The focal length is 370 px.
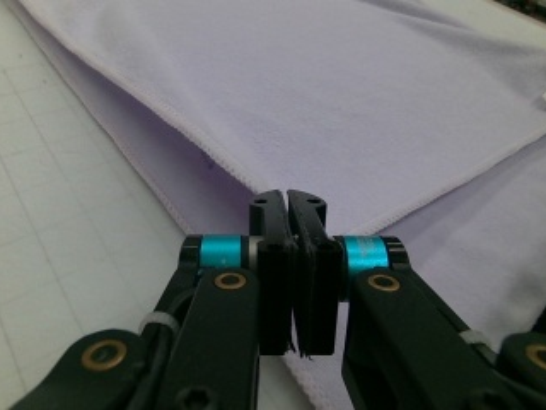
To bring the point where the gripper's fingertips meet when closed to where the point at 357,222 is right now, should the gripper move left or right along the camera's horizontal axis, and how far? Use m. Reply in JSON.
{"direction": "right", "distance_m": 0.037}

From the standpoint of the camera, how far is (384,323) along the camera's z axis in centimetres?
6.2

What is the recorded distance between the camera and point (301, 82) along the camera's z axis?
244 mm

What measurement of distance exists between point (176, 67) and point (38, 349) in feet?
0.573

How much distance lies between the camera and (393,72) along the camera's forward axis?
0.281m

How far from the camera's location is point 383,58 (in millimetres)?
293

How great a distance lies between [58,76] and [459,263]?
23.1 centimetres

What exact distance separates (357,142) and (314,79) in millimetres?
62

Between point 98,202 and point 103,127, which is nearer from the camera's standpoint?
point 98,202

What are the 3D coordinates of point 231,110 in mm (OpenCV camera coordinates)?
(-24, -54, 210)

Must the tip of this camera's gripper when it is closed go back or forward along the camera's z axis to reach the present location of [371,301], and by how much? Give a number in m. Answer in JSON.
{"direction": "back", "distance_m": 0.045}

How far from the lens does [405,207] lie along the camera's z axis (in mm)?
189

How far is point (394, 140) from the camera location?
22.7 cm

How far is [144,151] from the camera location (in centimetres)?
17.6

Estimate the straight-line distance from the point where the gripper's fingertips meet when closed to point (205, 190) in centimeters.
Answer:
6.5

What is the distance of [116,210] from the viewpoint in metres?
0.150

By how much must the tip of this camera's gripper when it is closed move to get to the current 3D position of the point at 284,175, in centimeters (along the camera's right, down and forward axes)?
(0.3, -2.1, 7.3)

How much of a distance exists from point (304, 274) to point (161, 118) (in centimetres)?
14.3

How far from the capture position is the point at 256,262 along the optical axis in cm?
8.1

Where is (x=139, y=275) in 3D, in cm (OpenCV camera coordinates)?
(-5.0, 2.6, 13.4)

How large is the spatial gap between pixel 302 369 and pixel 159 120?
5.69 inches

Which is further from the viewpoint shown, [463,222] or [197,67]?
[197,67]

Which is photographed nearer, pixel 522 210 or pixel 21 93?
pixel 21 93

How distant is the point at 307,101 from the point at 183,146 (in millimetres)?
90

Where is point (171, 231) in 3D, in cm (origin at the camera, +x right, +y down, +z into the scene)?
(-4.2, 1.1, 15.0)

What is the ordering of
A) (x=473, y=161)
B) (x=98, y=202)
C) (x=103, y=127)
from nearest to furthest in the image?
(x=98, y=202) < (x=103, y=127) < (x=473, y=161)

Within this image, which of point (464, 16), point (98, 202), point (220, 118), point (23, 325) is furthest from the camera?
point (464, 16)
